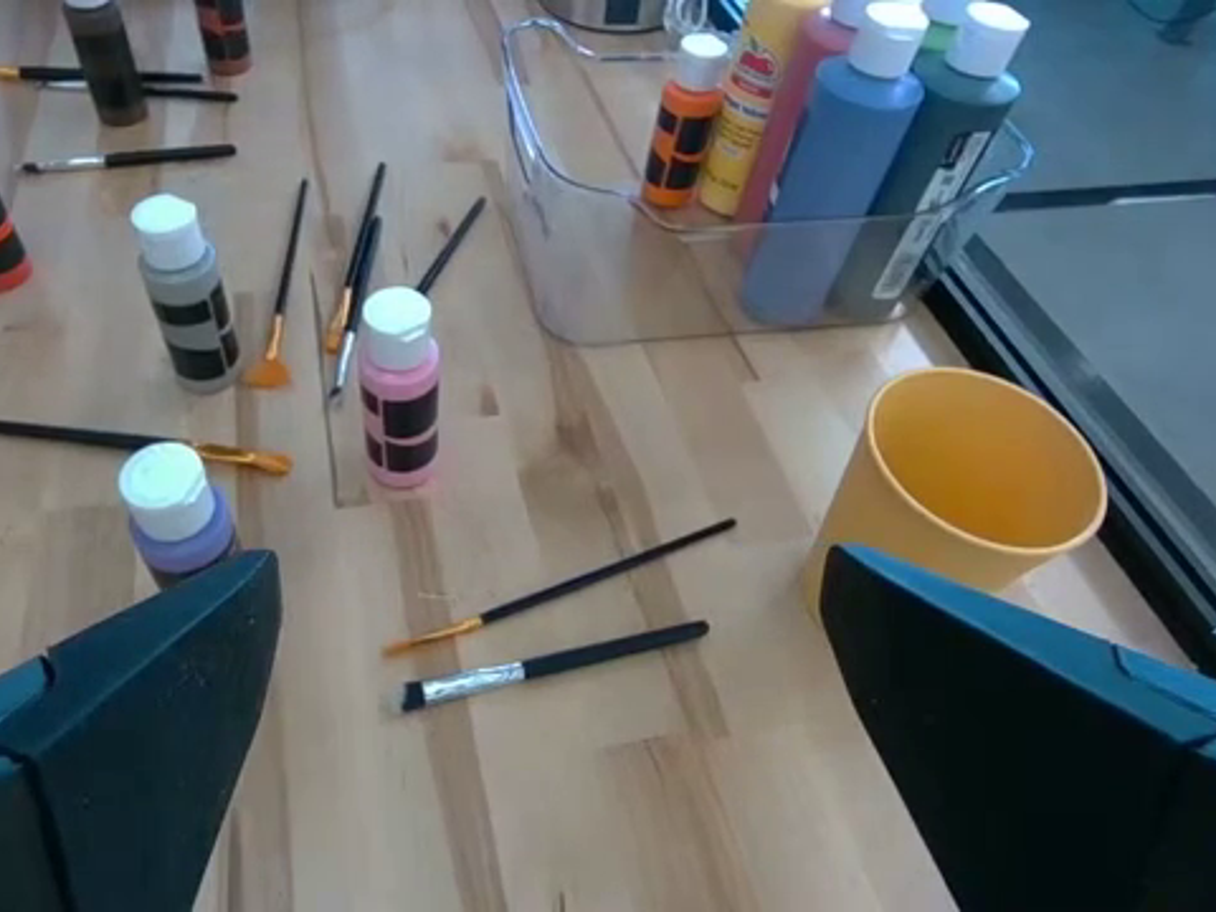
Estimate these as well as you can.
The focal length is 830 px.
The real-world distance between the purple bottle at <181, 523> and the grey-labelled bottle at <181, 274> is approximately 14.1 cm.
The real-world distance between the yellow bottle at <720, 201> and the pink bottle at <401, 368> is approximately 28.7 cm.
The photo places the yellow bottle at <720, 201> at a depth of 51.5 cm.
The physical width of the pink bottle at <401, 368> comes out to 3.1 cm.
